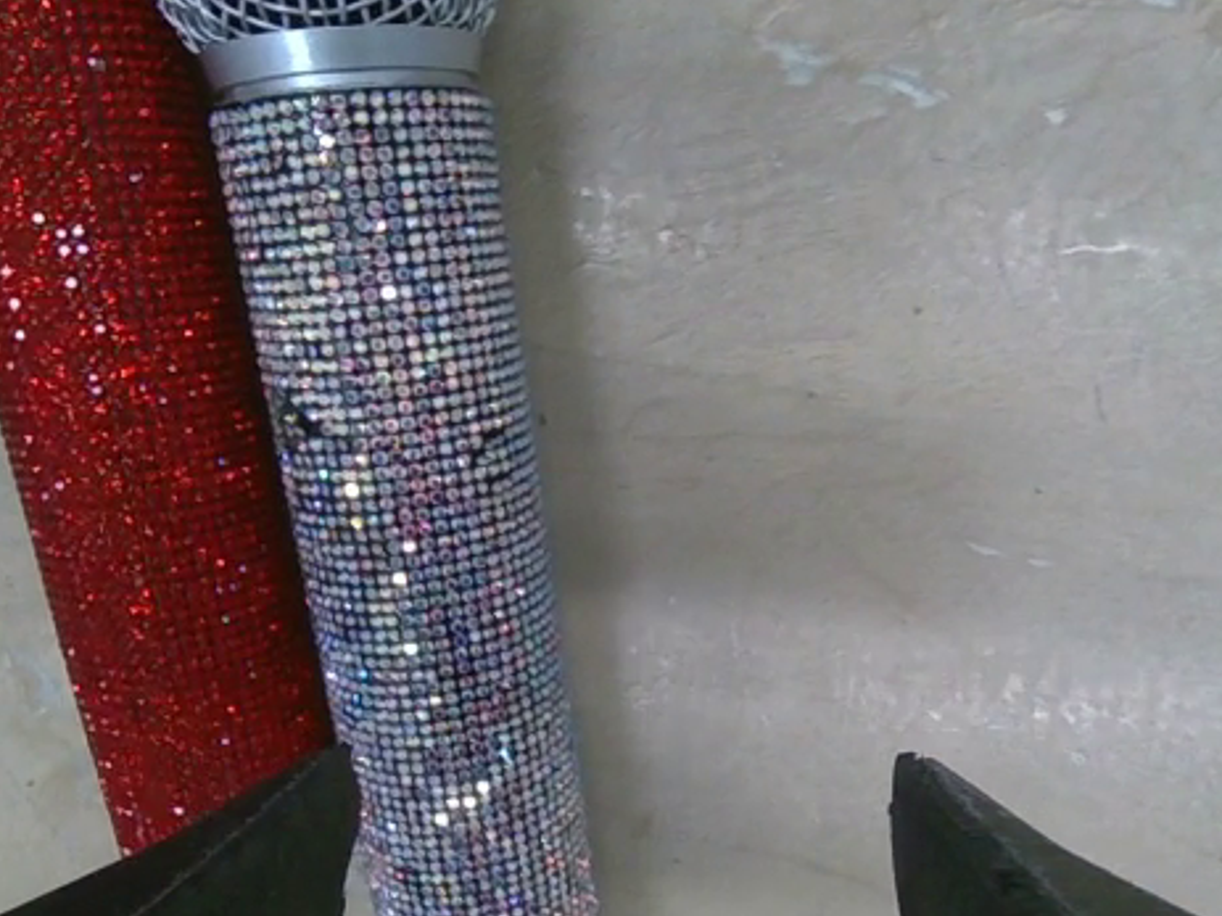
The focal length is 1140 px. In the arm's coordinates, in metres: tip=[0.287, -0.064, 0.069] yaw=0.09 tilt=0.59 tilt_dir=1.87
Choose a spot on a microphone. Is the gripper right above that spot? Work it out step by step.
Microphone: at (328, 30)
Where the gripper would land: (684, 636)
Error right in the image ≈ -0.039 m
Error up in the image ≈ 0.092 m
Image right, in the arm's axes = (cos(yaw), sin(yaw)) = (cos(0.09), sin(0.09)) = (0.996, 0.090)
Image up, in the arm's axes = (-sin(yaw), cos(yaw)) = (-0.090, 0.996)
Move = error right · image right + error up · image up = -0.039 · (0.996, 0.090) + 0.092 · (-0.090, 0.996) = (-0.047, 0.088) m
Target = tip + move = (0.287, -0.064) + (-0.047, 0.088) = (0.240, 0.024) m
Length of the move = √((-0.047)² + 0.088²) = 0.100 m
Lined up (within 0.02 m)? 0.100 ≥ 0.02, so no
